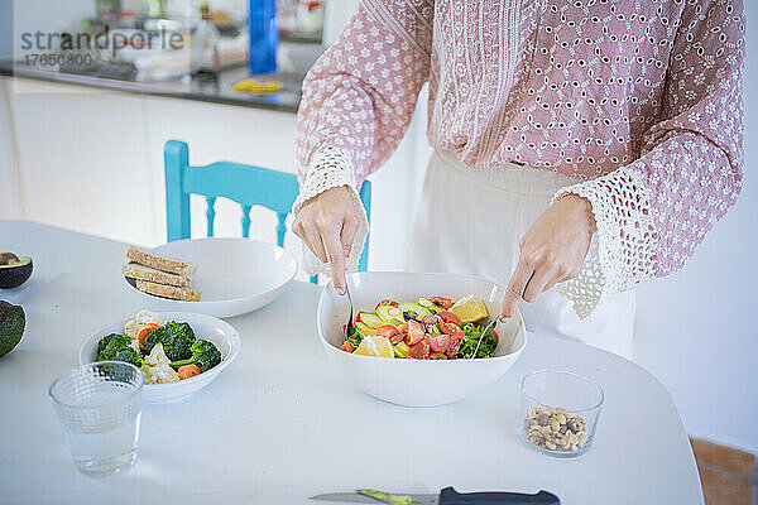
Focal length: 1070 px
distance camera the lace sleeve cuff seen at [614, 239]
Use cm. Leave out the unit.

115.6

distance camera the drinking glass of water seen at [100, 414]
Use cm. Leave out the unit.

103.7

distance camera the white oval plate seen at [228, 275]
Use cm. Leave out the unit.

145.9

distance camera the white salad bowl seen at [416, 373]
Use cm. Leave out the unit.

110.1

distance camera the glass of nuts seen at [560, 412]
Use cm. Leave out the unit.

110.1

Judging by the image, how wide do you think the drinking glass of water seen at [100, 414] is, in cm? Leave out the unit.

8.0

